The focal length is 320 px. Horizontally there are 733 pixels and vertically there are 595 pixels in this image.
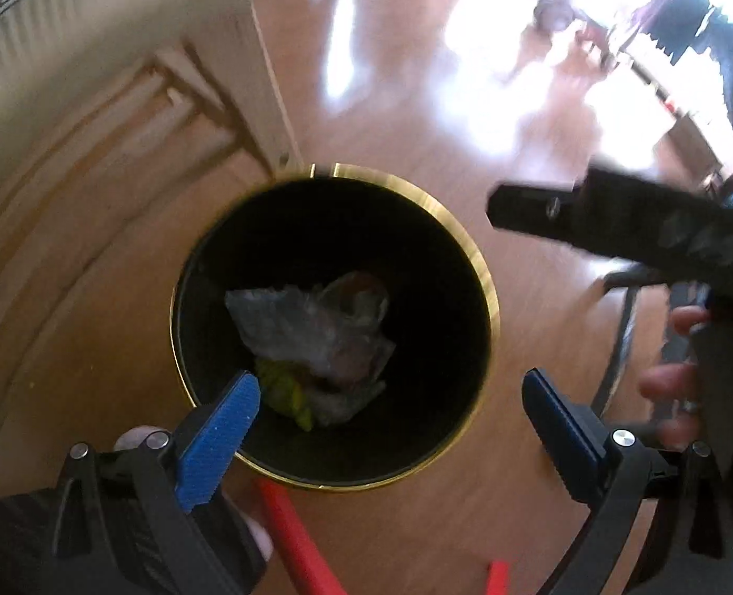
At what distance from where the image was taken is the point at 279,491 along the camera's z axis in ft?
1.323

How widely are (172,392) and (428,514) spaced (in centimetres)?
45.2

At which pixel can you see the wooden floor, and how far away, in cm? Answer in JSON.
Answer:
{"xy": [385, 71], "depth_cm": 71.4}

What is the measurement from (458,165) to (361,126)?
0.760ft

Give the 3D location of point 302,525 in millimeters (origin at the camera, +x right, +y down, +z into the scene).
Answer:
(-103, 348, 399)

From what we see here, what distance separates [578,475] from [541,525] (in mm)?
645

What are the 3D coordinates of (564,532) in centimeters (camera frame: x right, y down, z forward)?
(41.3, 51.9, 46.3)

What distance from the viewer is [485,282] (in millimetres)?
264

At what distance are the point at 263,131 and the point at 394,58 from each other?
75.0 centimetres

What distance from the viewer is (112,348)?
16.18 inches

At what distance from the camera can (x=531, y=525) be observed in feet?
1.508

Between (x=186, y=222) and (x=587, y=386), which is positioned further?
(x=587, y=386)

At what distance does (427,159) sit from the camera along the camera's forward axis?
63.8 cm

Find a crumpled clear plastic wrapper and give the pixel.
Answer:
(322, 329)

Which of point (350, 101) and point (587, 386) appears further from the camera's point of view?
point (350, 101)

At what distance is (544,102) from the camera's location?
34.45 inches

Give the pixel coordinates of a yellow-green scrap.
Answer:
[285, 391]

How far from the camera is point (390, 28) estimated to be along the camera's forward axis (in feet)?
2.657

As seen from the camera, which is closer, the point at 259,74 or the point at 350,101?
the point at 259,74

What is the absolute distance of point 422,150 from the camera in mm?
645
